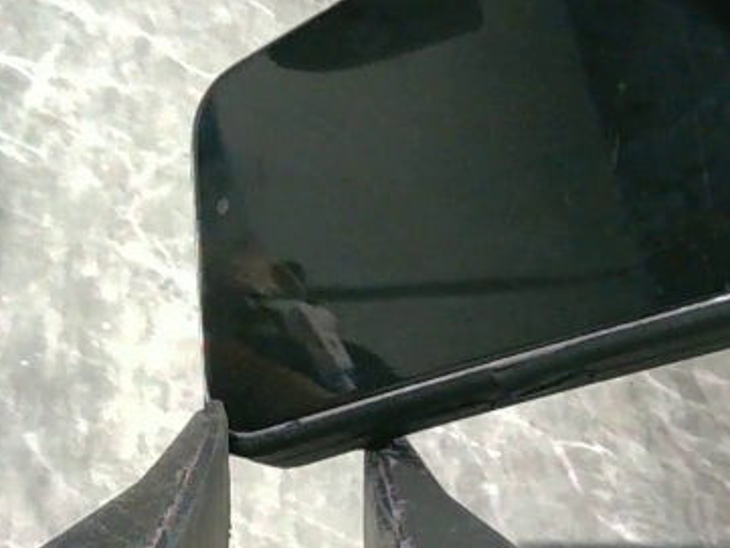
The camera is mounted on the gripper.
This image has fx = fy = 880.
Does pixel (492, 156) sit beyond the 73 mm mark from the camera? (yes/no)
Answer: yes
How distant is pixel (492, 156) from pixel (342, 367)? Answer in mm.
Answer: 36 mm
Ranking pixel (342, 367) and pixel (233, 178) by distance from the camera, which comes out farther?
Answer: pixel (233, 178)
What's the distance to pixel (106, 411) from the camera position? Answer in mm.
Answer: 429 mm
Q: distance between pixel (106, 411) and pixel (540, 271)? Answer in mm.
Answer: 358 mm
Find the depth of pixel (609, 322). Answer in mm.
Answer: 104 mm
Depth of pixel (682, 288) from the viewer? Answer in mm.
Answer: 100 mm
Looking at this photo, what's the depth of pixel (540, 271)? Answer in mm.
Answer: 112 mm
